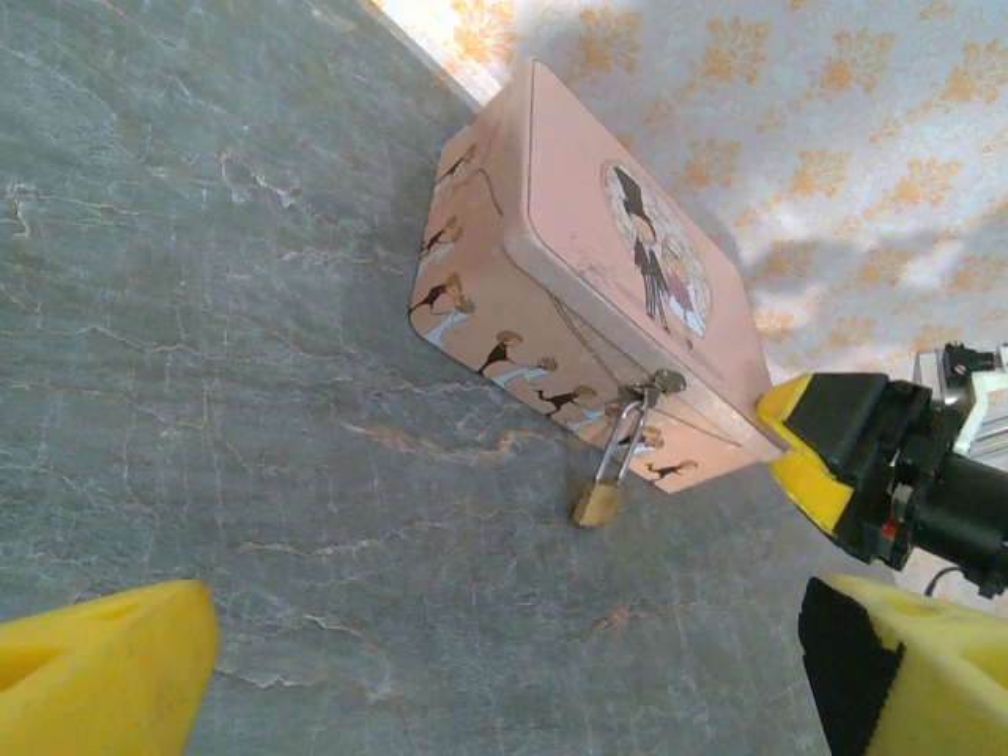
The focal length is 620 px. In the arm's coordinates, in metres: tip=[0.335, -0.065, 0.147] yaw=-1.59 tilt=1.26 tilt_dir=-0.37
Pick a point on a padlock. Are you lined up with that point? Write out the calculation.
Padlock: at (597, 503)
Going straight down, the gripper lands at: (152, 716)
Error right in the image ≈ 0.189 m
Error up in the image ≈ 0.123 m
Image right, in the arm's axes = (cos(yaw), sin(yaw)) = (cos(-1.59), sin(-1.59)) = (-0.019, -1.000)
Image up, in the arm's axes = (-sin(yaw), cos(yaw)) = (1.000, -0.019)
Move = error right × image right + error up × image up = 0.189 × (-0.019, -1.000) + 0.123 × (1.000, -0.019) = (0.119, -0.191) m
New position = tip + move = (0.335, -0.065) + (0.119, -0.191) = (0.454, -0.256) m
Length of the move = √(0.119² + (-0.191)²) = 0.225 m
Lined up (within 0.02 m)? 0.225 ≥ 0.02, so no
